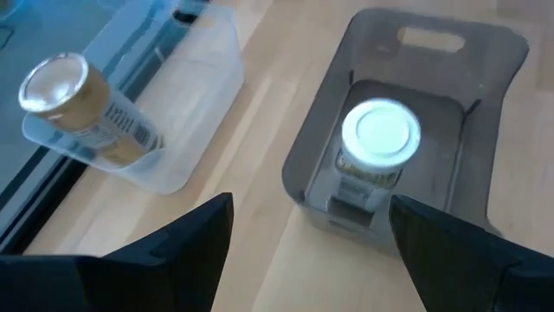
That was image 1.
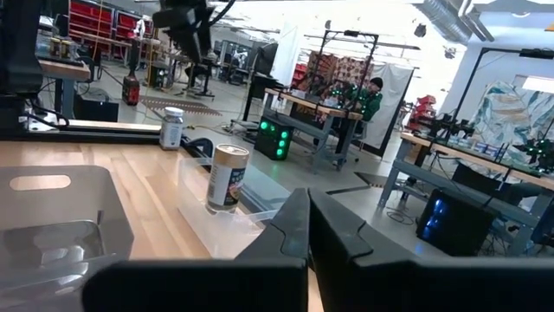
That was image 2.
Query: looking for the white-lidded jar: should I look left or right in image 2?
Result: Left.
